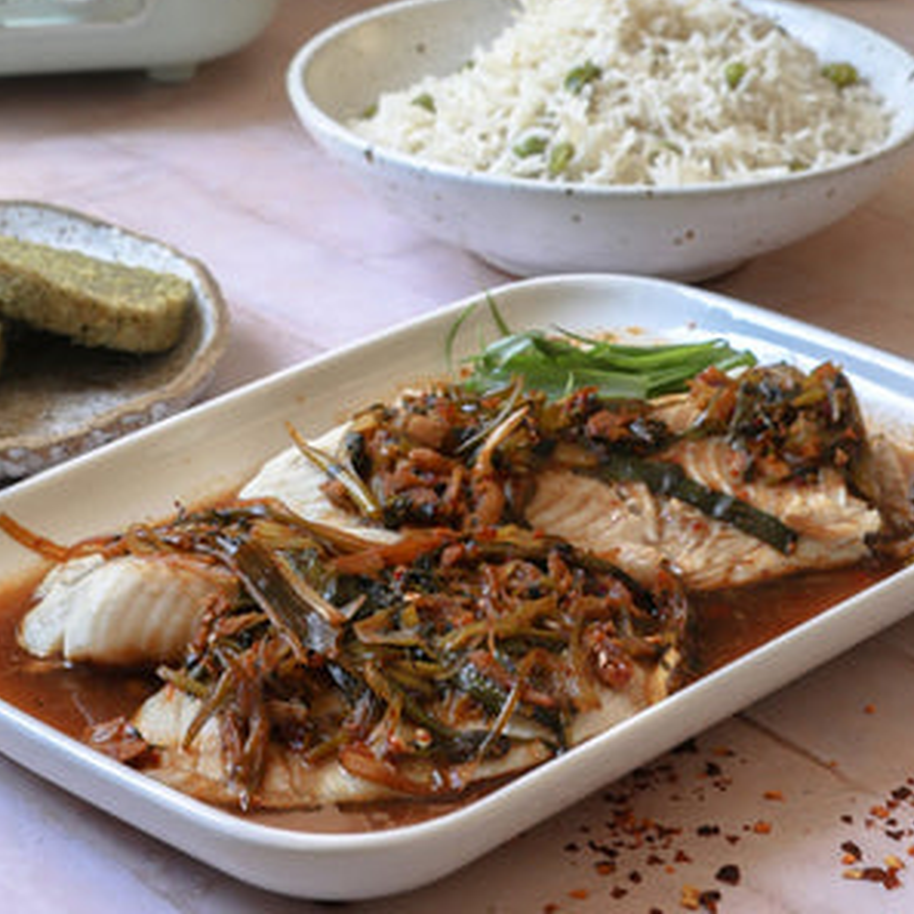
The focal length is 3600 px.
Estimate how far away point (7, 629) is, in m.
1.021
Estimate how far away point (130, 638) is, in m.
0.983
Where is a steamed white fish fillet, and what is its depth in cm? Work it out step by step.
Position in the image: (650, 515)
Edge pixels: (244, 490), (878, 527)
Size in the image = sqrt((878 - 244)^2 + (527 - 490)^2) = 635 px
Actual size ≈ 18.3 cm
Depth = focal length * actual size / size in the image = 3600 * 18.3 / 635 = 103.7 cm
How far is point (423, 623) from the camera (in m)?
0.977
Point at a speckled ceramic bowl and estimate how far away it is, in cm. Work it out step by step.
Position in the image: (583, 210)
Edge pixels: (300, 118), (884, 180)
Size in the image = sqrt((884 - 300)^2 + (180 - 118)^2) = 587 px
Actual size ≈ 20.2 cm
Depth = focal length * actual size / size in the image = 3600 * 20.2 / 587 = 123.9 cm
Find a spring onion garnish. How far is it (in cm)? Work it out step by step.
Position in the image: (598, 364)
Edge pixels: (472, 364), (752, 361)
Size in the image = sqrt((752 - 472)^2 + (364 - 361)^2) = 280 px
Actual size ≈ 8.7 cm
Depth = focal length * actual size / size in the image = 3600 * 8.7 / 280 = 111.9 cm
